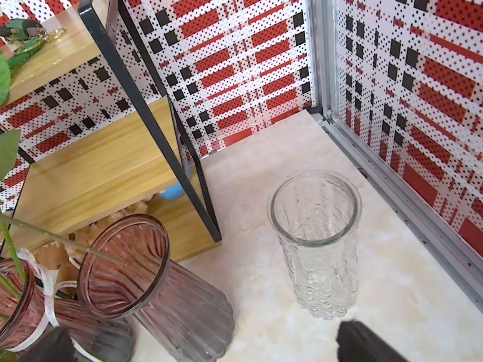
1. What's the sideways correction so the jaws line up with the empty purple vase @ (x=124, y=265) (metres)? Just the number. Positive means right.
-0.087
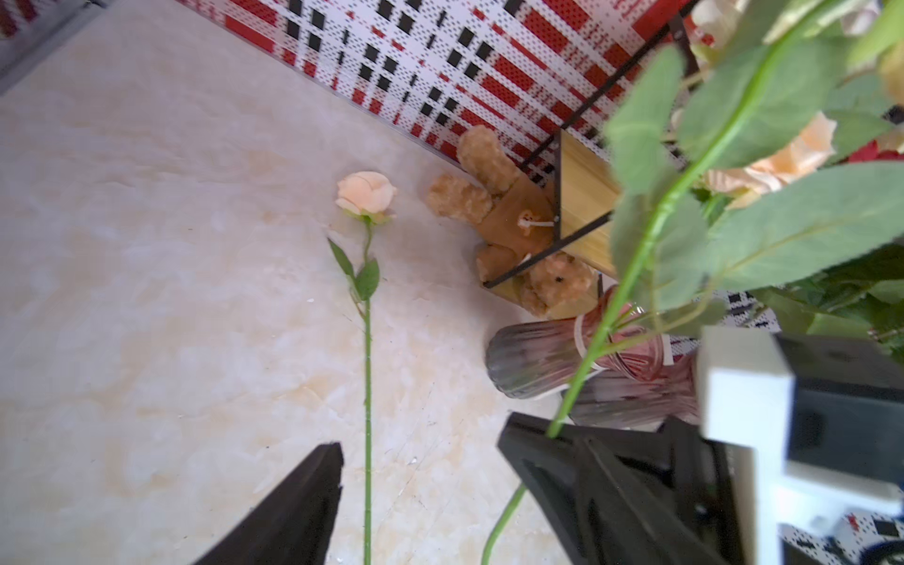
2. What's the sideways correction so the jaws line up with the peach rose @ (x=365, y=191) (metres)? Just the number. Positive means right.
-0.123
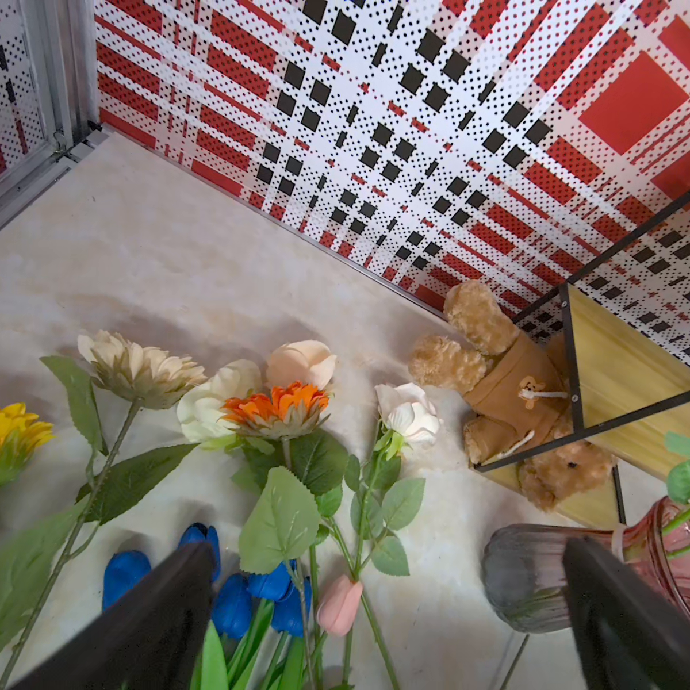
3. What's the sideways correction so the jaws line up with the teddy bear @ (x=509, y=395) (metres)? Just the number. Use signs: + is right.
+0.154
